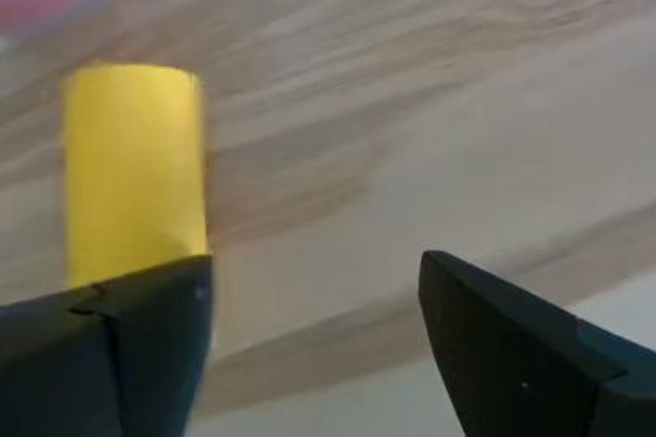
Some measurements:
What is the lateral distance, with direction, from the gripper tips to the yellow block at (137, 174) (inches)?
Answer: Around 1.4 in left.
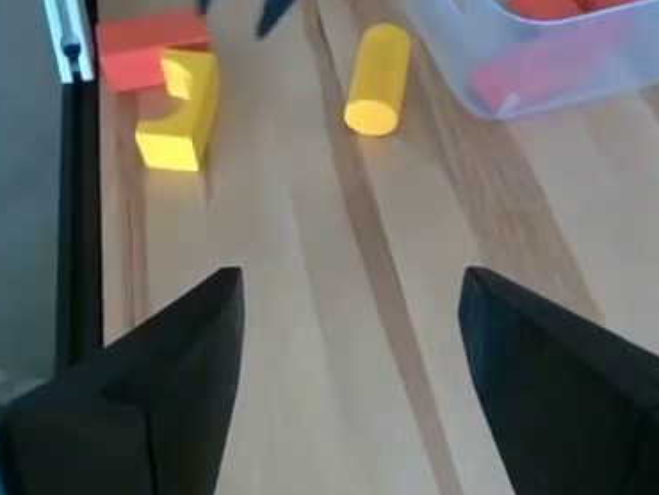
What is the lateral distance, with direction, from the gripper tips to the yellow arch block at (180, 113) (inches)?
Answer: Around 2.9 in left.
